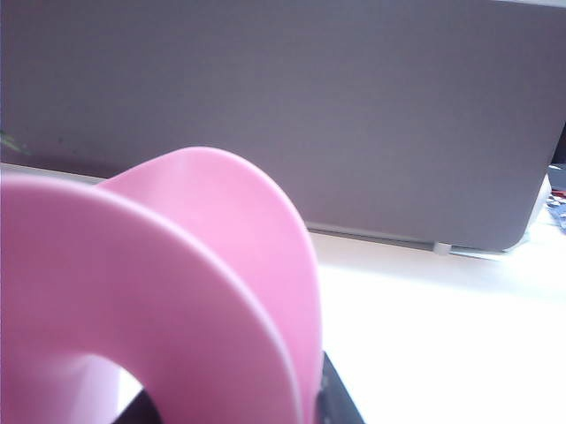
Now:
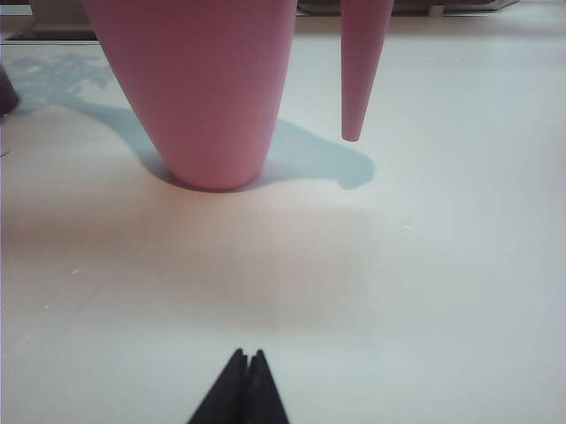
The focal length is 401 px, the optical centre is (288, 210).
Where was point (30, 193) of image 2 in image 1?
out of view
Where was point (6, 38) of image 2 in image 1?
out of view
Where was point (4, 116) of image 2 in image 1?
out of view
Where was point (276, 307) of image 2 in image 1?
out of view
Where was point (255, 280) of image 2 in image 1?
out of view
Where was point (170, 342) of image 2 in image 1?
out of view
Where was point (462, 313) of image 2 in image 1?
out of view
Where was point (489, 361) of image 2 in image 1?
out of view
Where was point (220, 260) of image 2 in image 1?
out of view
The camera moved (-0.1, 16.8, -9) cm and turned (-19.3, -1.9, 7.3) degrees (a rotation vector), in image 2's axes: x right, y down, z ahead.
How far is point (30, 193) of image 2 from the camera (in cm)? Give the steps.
In image 1: out of view, so can't triangulate
Depth by eye ≈ 33.8 cm
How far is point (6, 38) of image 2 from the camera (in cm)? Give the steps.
In image 1: out of view, so can't triangulate
Depth by eye ≈ 66.5 cm
